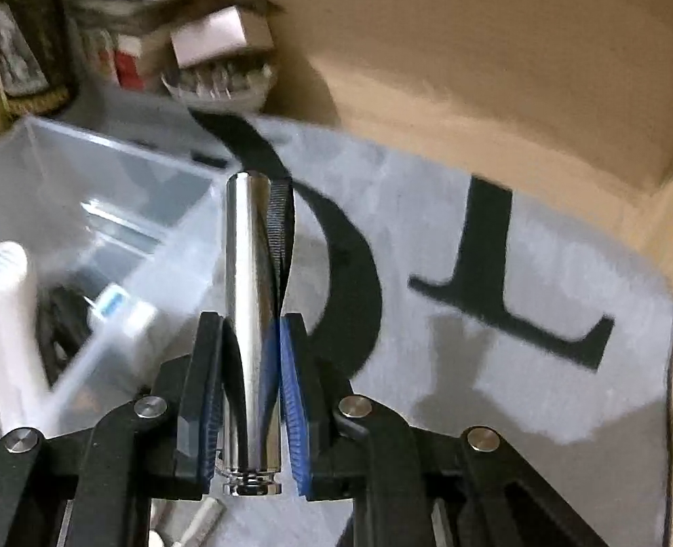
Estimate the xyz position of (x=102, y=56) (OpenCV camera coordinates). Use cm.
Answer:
(-21.3, -20.4, 31.0)

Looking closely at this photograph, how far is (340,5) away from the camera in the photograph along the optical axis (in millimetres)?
334

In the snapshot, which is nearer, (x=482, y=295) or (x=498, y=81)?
(x=482, y=295)

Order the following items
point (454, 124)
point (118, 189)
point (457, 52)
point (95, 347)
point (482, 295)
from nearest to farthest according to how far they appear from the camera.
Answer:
point (95, 347) < point (118, 189) < point (482, 295) < point (457, 52) < point (454, 124)

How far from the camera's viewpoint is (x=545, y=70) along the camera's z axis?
12.60 inches

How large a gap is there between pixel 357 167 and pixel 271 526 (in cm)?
27.9

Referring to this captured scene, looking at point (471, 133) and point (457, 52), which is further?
point (471, 133)

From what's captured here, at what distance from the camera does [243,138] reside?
1.132 ft

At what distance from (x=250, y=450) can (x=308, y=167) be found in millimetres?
275

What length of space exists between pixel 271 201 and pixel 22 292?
157 mm

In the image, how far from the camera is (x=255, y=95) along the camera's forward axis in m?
0.347

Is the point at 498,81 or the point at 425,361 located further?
the point at 498,81

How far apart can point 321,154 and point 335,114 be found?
0.301ft

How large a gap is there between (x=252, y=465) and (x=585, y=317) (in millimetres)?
289

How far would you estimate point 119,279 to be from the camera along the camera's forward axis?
0.242m

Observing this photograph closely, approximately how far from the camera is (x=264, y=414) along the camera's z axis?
0.107 metres

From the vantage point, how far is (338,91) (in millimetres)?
399

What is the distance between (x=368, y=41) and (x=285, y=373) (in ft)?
1.154

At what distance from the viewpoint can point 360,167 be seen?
35.1 cm

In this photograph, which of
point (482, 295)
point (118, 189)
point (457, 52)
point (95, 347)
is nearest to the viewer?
point (95, 347)

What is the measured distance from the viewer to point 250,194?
0.138 metres

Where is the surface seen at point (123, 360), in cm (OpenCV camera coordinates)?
(-9.4, 4.2, 17.1)

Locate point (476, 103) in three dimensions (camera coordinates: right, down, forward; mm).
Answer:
(142, -157, 367)
